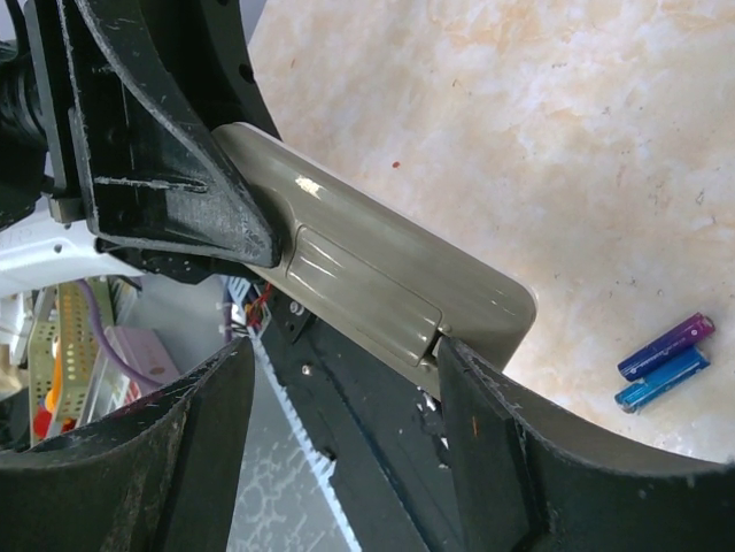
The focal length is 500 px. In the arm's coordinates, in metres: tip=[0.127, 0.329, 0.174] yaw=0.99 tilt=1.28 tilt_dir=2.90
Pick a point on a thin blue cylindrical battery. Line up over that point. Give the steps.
Thin blue cylindrical battery: at (689, 362)
Spot straight below the gripper: (381, 352)
Gap right in the image ≈ 0.050 m
Gap up in the image ≈ 0.002 m
Image right, in the arm's axes = (cos(yaw), sin(yaw)) = (cos(0.99), sin(0.99)) = (0.549, 0.836)
Image up, in the arm's axes = (-sin(yaw), cos(yaw)) = (-0.836, 0.549)
Move = gap right · image right + gap up · image up = 0.050 · (0.549, 0.836) + 0.002 · (-0.836, 0.549) = (0.026, 0.043) m
Target = tip + move = (0.127, 0.329) + (0.026, 0.043) = (0.153, 0.372) m
Distance to move = √(0.026² + 0.043²) = 0.050 m
Lined up before the move (within 0.02 m)? 0.050 ≥ 0.02, so no
